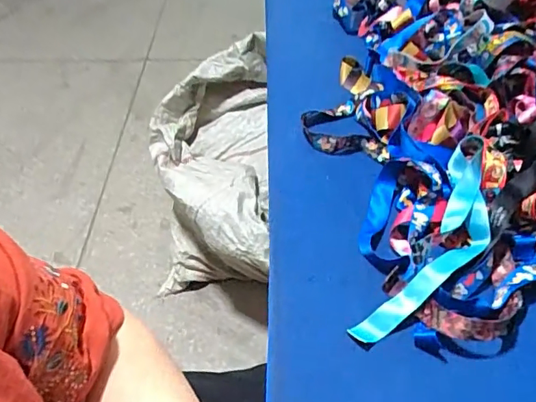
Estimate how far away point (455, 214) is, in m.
0.407
